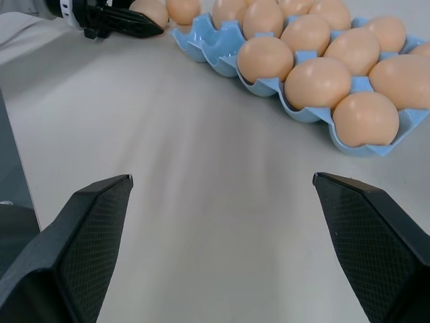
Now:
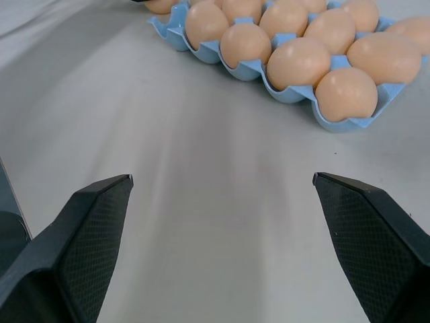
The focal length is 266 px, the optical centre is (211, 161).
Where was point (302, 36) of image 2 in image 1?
[323, 54]
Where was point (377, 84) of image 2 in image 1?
[400, 109]
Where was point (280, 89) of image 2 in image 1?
[297, 108]
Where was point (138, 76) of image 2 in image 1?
[156, 86]
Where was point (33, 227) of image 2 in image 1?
hidden
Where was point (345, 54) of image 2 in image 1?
[367, 75]
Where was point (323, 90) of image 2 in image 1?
[341, 114]
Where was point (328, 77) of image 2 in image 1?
[347, 100]
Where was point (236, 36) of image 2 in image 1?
[255, 53]
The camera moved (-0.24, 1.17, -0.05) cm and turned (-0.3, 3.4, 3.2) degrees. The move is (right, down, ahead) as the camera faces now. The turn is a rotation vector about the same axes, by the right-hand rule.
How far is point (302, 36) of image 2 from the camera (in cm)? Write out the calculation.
Same point in image 1: (323, 54)
Lens distortion: small
Without the rotation = (323, 54) rotated by (0.3, -3.4, -3.2) degrees = (299, 49)
Parallax in y = 49 - 36 = 13 px
Pixels from centre = 49 - 161 = -112 px
Depth = (focal length × move down - pixels from centre × move ahead) / parallax = (266 × 1.17 - (-112) × (-0.05)) / 13 = (311.22 - 5.6) / 13 = 305.62 / 13 = 23.5 cm
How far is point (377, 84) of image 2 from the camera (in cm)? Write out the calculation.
Same point in image 1: (400, 109)
Lens distortion: small
Without the rotation = (400, 109) rotated by (0.3, -3.4, -3.2) degrees = (374, 100)
Parallax in y = 100 - 84 = 16 px
Pixels from centre = 100 - 161 = -61 px
Depth = (focal length × move down - pixels from centre × move ahead) / parallax = (266 × 1.17 - (-61) × (-0.05)) / 16 = (311.22 - 3.05) / 16 = 308.17 / 16 = 19.3 cm
